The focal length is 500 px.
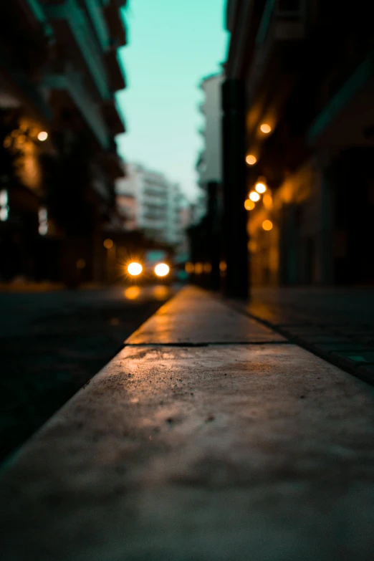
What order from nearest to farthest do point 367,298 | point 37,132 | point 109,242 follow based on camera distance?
point 367,298, point 37,132, point 109,242

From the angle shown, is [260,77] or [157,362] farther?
[260,77]

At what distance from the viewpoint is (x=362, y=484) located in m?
1.06

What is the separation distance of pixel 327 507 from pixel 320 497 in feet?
0.10

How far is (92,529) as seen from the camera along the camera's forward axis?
0.92 metres

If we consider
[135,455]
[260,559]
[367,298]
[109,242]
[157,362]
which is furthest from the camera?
[109,242]

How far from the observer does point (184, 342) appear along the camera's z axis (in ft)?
9.86

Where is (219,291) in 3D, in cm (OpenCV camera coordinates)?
(87, 29, 1330)

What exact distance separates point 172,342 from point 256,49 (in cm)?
2239

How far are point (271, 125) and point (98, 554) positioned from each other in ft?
80.5

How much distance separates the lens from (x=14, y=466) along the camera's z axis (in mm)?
1153

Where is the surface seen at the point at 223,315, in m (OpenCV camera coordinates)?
(0.37, 0.36, 5.08)

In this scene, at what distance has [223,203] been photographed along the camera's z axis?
30.6 feet

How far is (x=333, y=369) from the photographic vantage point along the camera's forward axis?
2100 millimetres

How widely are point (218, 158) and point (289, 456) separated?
58.0 metres

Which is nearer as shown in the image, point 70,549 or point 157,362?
point 70,549

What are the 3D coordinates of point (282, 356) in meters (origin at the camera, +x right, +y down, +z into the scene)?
(0.48, 0.38, 2.48)

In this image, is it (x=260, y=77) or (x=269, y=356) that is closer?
(x=269, y=356)

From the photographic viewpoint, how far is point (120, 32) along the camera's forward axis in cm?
3588

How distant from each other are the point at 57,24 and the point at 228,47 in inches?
516

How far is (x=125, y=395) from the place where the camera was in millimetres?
1746

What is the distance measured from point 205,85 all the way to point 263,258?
35.7 m

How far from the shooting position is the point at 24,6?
51.2ft
